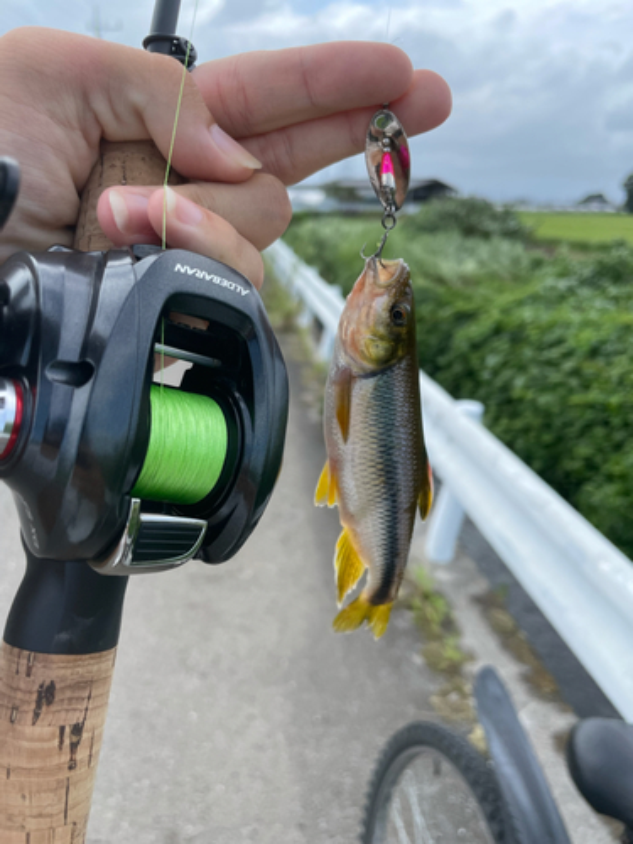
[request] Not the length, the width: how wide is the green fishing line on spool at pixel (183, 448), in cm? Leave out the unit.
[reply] 2.0
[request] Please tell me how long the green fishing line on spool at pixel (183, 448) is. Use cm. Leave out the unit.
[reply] 2.9
